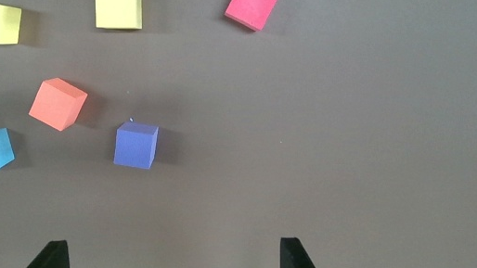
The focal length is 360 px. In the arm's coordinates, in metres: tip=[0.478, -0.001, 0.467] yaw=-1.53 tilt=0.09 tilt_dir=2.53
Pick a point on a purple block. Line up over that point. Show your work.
Purple block: at (135, 144)
Spot straight below the gripper: (204, 98)
Error right in the picture: about -0.112 m
Error up in the picture: about -0.065 m
Picture right, in the arm's axes = (cos(yaw), sin(yaw)) = (cos(-1.53), sin(-1.53)) = (0.041, -0.999)
Picture up, in the arm's axes = (-sin(yaw), cos(yaw)) = (0.999, 0.041)
Move = error right * picture right + error up * picture up = -0.112 * (0.041, -0.999) + (-0.065) * (0.999, 0.041) = (-0.070, 0.109) m
New position = tip + move = (0.478, -0.001) + (-0.070, 0.109) = (0.408, 0.108) m
Distance to move = sqrt((-0.070)^2 + 0.109^2) = 0.130 m
Lined up before moving (within 0.02 m)? 0.130 >= 0.02, so no
